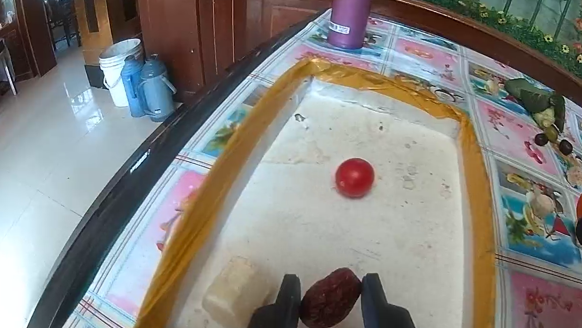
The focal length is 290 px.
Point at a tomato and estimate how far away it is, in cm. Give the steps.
Location: (355, 177)
Opposite edges: (346, 197), (362, 158)
Span in pixels = √((362 - 346)² + (197 - 158)²) = 42 px
True span ≈ 3.3 cm
Depth = focal length × true span / span in pixels = 290 × 3.3 / 42 = 22.8 cm
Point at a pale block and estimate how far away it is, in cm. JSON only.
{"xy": [234, 297], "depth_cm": 14.0}
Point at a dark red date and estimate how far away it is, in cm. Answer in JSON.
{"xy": [329, 304], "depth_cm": 11.3}
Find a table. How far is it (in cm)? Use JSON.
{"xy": [537, 308], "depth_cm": 19.1}
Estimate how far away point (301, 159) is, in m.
0.248
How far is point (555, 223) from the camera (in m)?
0.257
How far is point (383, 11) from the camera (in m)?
1.048
